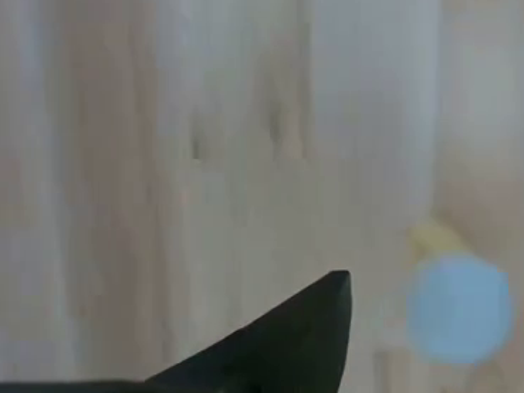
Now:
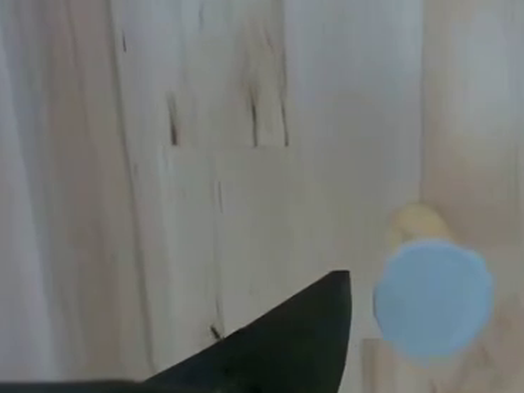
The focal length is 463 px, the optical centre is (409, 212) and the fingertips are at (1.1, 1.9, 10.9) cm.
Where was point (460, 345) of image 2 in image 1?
[475, 354]
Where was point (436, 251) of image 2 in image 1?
[452, 264]
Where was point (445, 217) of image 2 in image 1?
[458, 231]
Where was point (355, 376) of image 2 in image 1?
[370, 383]
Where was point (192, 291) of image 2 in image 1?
[211, 300]
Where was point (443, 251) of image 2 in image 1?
[459, 264]
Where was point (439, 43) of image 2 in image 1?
[450, 64]
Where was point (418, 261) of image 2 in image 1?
[434, 273]
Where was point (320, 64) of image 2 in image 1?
[338, 81]
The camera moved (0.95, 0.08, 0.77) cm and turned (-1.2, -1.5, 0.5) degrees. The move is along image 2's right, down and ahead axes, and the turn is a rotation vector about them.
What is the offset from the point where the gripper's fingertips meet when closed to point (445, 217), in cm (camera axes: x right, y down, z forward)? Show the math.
In image 1: (458, 231)
Lens distortion: small
With the camera's turn undone = (458, 231) rotated by (1.2, 1.5, -0.5) degrees = (470, 221)
Disparity in x = 470 − 445 = 25 px
Pixels from centre = 470 − 409 = 61 px
Depth = (focal length × move right − pixels from centre × move ahead) / disparity = (463 × 0.95 − 61 × 0.77) / 25 = (439.85 − 46.97) / 25 = 392.88 / 25 = 15.7 cm
Right of the camera = (x − centre x) × depth / focal length = (445 − 409) × 15.7 / 463 = 1.2 cm
Down from the camera = (y − centre y) × depth / focal length = (217 − 212) × 15.7 / 463 = 0.2 cm
Offset = (right, down, depth) − fingertips = (1.2, 0.2, 15.7) − (1.1, 1.9, 10.9) = (0.1, -1.7, 4.8) cm
Would the fingertips close on that exact spot? no
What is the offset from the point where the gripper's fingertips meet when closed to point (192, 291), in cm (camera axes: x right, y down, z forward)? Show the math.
In image 1: (211, 300)
Lens distortion: small
With the camera's turn undone = (211, 300) rotated by (1.2, 1.5, -0.5) degrees = (227, 291)
Disparity in x = 227 − 192 = 35 px
Pixels from centre = 227 − 409 = -182 px
Depth = (focal length × move right − pixels from centre × move ahead) / disparity = (463 × 0.95 − (-182) × 0.77) / 35 = (439.85 − (-140.14)) / 35 = 579.99 / 35 = 16.6 cm
Right of the camera = (x − centre x) × depth / focal length = (192 − 409) × 16.6 / 463 = -7.8 cm
Down from the camera = (y − centre y) × depth / focal length = (291 − 212) × 16.6 / 463 = 2.8 cm
Offset = (right, down, depth) − fingertips = (-7.8, 2.8, 16.6) − (1.1, 1.9, 10.9) = (-8.9, 0.9, 5.7) cm
Would the fingertips close on that exact spot? no
